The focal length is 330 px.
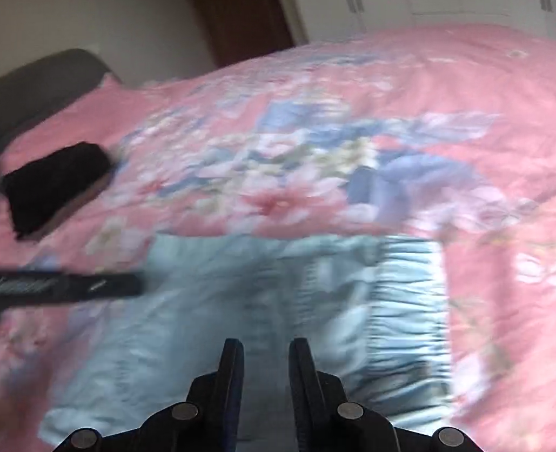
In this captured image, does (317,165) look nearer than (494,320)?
No

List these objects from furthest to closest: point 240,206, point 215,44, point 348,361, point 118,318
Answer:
point 215,44
point 240,206
point 118,318
point 348,361

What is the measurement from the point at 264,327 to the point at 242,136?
411mm

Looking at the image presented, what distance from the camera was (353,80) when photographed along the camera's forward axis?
59.7cm

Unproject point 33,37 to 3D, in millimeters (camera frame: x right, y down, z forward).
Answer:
(-1314, -1097, 1249)

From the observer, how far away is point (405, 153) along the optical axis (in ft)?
1.12

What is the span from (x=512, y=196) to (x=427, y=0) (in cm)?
239.7

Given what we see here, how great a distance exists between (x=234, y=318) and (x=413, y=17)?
2547mm

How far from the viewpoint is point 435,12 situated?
184.8 cm

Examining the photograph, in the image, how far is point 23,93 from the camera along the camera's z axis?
3.568 ft

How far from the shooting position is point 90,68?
1.43 m

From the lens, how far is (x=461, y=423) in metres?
0.13

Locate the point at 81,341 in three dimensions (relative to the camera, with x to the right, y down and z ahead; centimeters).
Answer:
(-18.4, 10.4, 25.9)

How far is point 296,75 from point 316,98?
220 mm

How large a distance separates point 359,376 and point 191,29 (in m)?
3.68

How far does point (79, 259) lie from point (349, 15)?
238.2cm

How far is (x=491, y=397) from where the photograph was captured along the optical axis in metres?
0.13

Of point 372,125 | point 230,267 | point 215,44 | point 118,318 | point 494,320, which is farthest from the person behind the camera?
point 215,44

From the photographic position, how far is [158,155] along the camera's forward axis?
0.60m

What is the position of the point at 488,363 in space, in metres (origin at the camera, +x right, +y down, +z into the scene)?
(0.117, 0.071, 0.146)

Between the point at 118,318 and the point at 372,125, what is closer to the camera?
the point at 118,318

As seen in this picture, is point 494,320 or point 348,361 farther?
point 494,320

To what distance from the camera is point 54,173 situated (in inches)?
22.20
